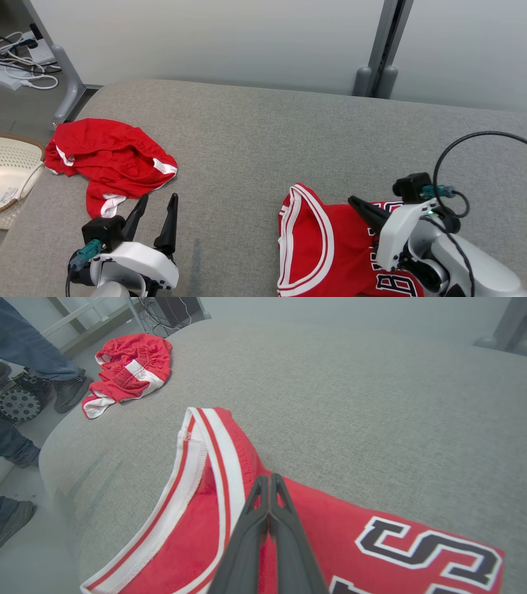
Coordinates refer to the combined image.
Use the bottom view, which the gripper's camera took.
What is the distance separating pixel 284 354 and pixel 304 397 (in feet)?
0.358

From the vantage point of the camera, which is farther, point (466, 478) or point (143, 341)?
point (143, 341)

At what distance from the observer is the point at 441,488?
15.2cm

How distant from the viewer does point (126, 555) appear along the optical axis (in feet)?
0.513

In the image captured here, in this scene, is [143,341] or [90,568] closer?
[90,568]

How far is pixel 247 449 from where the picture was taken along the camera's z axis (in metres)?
0.142

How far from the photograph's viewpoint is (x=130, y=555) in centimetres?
15.6

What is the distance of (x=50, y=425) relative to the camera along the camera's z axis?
112.8 centimetres

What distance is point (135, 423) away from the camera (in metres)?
0.308

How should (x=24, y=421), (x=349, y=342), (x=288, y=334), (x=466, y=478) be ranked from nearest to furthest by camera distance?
(x=466, y=478) < (x=349, y=342) < (x=288, y=334) < (x=24, y=421)

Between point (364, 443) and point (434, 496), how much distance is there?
0.063 meters

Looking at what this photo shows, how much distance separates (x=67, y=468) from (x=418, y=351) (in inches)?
20.03

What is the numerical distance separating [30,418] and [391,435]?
6.057 feet

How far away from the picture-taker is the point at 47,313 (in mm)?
1506

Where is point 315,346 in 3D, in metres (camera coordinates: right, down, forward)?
(0.076, -0.146, 0.314)

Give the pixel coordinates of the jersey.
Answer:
(335,531)

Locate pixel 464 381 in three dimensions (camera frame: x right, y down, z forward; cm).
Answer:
(20.5, -6.5, 20.9)

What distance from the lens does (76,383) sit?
1243mm
